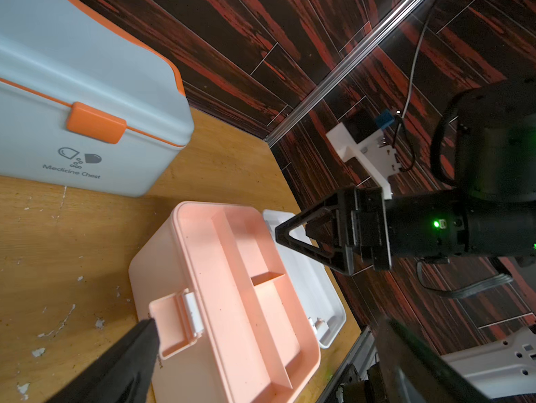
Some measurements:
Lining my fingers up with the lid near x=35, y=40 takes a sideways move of 19.3 centimetres to the left.
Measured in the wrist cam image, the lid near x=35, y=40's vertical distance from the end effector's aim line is 11.4 centimetres up.
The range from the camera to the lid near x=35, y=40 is 19.5 centimetres.
